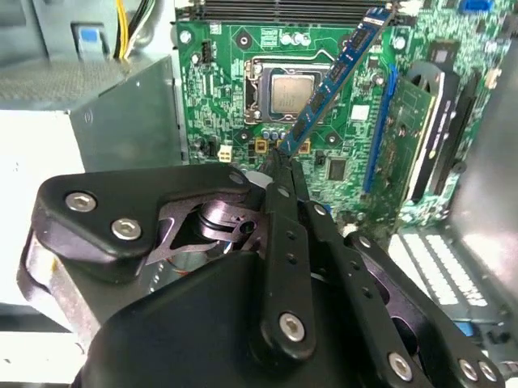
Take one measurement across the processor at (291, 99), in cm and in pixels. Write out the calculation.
Physical span ≈ 3.0 cm
Endpoints: (290, 114), (293, 74)
Apparent span = √((293 - 290)² + (114 - 74)²) = 40 px
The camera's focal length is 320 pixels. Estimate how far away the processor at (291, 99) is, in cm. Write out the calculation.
Distance from the camera = focal length × physical span / apparent span = 320 × 3.0 / 40 = 24.0 cm
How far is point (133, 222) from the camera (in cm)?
7.6
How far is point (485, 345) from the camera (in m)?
0.205
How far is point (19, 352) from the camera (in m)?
0.183
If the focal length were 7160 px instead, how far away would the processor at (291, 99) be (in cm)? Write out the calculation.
Distance from the camera = focal length × physical span / apparent span = 7160 × 3.0 / 40 = 537.0 cm
